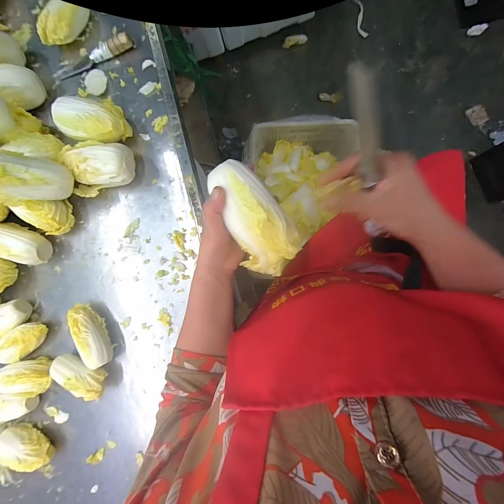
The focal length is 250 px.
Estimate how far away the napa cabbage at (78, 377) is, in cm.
48.1
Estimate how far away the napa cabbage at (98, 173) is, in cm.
49.6
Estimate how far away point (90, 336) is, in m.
0.459
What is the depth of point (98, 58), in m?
0.522
